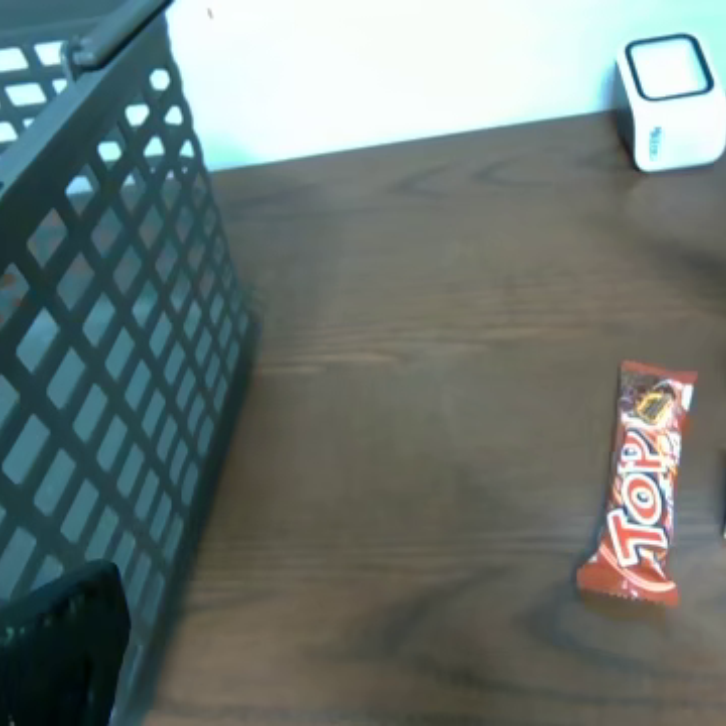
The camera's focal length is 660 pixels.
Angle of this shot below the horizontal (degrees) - 45°
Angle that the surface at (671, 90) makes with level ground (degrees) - 14°
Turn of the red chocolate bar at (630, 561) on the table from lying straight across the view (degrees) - 68°
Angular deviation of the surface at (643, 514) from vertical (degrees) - 77°
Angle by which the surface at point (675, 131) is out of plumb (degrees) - 3°
